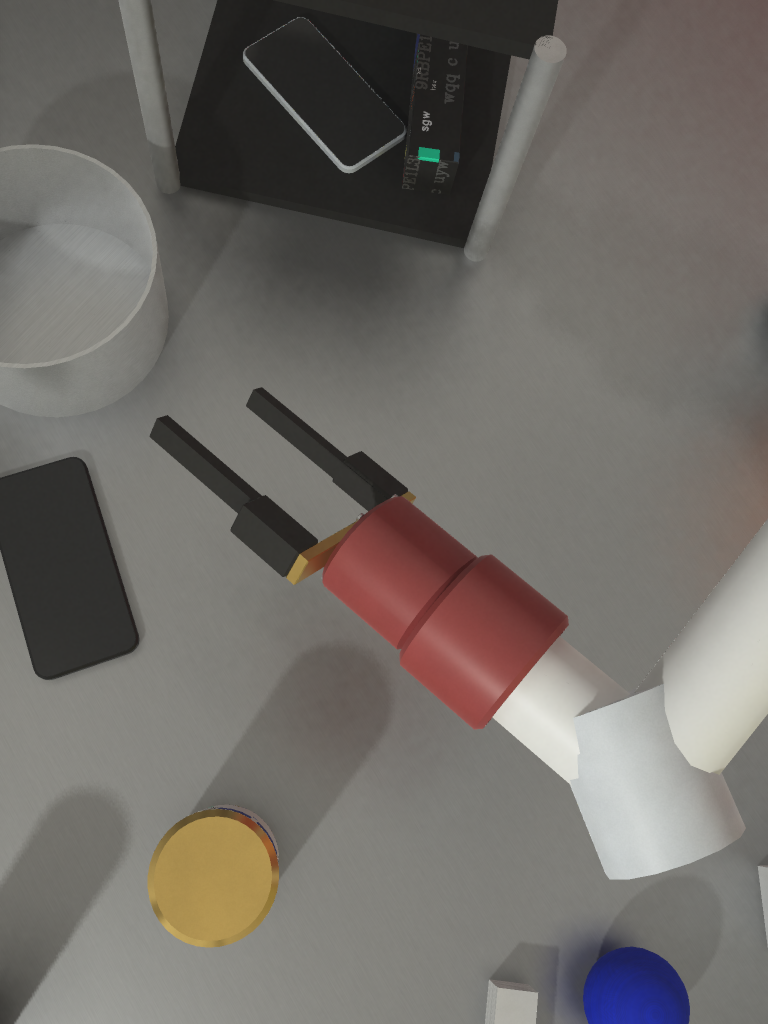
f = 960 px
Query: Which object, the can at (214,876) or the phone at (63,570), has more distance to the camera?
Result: The phone.
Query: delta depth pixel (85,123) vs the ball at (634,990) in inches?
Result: ~7.6 inches.
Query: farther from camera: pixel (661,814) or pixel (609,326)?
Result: Pixel (609,326).
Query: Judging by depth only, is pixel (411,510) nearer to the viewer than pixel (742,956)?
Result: Yes.
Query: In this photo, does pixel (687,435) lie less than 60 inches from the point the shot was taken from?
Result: Yes.
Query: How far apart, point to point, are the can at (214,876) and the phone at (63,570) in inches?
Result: ~9.9 inches.
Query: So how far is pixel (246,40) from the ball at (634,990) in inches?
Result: ~30.7 inches.
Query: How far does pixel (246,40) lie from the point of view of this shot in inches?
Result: ~31.9 inches.
